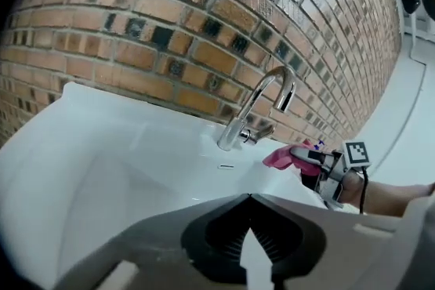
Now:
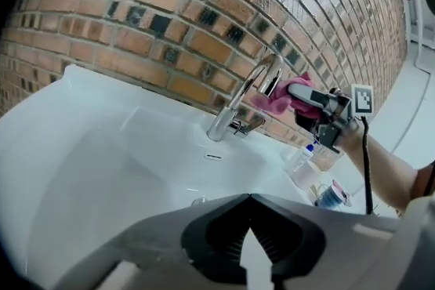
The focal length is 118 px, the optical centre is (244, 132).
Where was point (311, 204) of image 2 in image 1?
[320, 202]
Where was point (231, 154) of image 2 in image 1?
[242, 162]
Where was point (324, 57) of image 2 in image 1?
[325, 60]
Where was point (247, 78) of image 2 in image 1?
[255, 89]
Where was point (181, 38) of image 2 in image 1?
[185, 50]
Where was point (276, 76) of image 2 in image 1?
[290, 91]
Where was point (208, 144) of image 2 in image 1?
[220, 155]
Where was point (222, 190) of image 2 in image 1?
hidden
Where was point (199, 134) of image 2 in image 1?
[210, 146]
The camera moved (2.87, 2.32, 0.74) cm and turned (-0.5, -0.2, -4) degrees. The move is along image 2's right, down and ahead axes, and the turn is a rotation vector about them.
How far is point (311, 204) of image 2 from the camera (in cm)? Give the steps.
Same point in image 1: (320, 202)
Lens distortion: too large to triangulate
Depth: about 36.1 cm
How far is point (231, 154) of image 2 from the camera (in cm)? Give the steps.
Same point in image 1: (242, 162)
Lens distortion: small
Without the rotation = (242, 162) rotated by (0.5, 0.2, 4) degrees = (240, 161)
Shift in x = 240 - 231 = 9 px, too small to triangulate
Depth: about 35.5 cm
